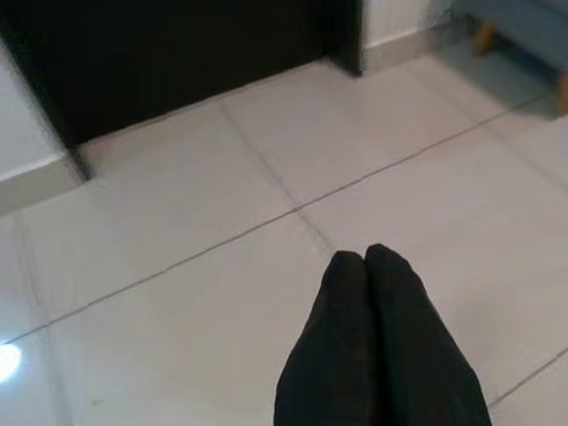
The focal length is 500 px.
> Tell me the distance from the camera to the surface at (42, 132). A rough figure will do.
Approximately 44 inches.
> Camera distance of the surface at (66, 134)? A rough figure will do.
Approximately 45 inches.
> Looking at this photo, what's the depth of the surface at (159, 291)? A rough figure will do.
Approximately 40 inches.
